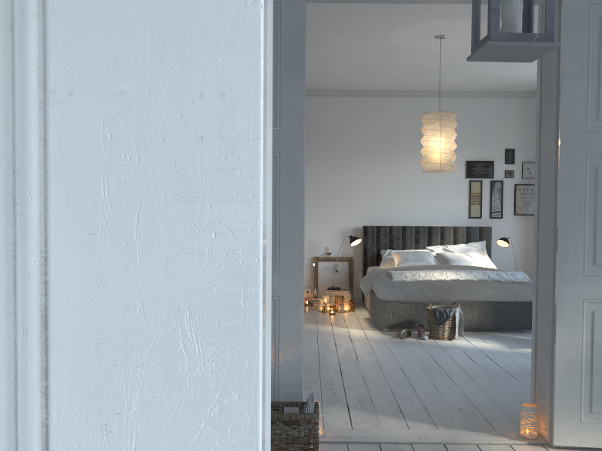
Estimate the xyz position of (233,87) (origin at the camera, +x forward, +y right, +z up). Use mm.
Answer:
(387, -38, 78)

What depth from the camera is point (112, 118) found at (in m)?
0.39

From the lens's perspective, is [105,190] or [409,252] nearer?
[105,190]

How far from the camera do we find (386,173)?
9.05 metres

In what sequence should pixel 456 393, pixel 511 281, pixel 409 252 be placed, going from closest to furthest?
pixel 456 393 < pixel 511 281 < pixel 409 252

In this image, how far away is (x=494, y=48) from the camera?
7.12 feet

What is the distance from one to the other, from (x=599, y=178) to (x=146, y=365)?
11.1ft

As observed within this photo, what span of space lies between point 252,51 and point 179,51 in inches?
1.6

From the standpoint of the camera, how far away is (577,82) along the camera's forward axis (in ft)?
11.1

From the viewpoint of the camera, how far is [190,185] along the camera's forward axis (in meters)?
0.39

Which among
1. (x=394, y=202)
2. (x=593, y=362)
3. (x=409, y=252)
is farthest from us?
(x=394, y=202)

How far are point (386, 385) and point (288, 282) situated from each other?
1.68 meters

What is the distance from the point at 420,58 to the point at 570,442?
4.68m

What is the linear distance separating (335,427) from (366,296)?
474cm

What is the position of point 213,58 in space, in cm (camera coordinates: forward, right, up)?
(39, -5, 9)

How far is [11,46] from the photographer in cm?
40

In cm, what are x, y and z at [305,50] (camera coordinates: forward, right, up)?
(339, 2, 86)

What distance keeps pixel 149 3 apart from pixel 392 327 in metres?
6.68

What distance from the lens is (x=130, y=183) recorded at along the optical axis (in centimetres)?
39

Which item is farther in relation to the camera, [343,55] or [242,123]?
[343,55]

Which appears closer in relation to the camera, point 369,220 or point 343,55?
point 343,55

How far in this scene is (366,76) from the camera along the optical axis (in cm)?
808

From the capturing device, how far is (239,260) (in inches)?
15.3
